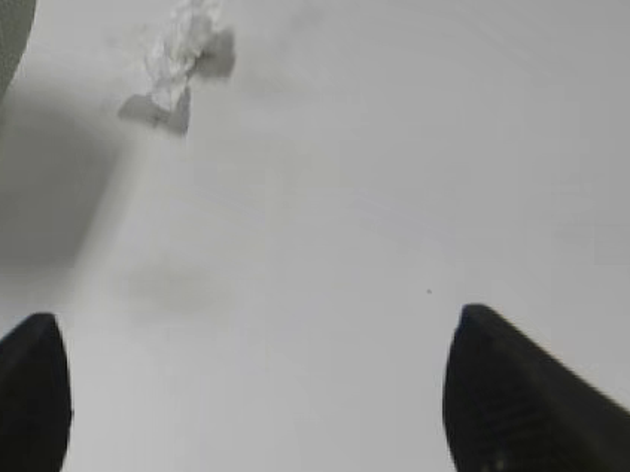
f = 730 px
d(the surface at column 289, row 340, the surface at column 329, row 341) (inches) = 0.8
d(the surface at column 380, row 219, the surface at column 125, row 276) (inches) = 5.4
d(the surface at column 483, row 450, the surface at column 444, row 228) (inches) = 11.5
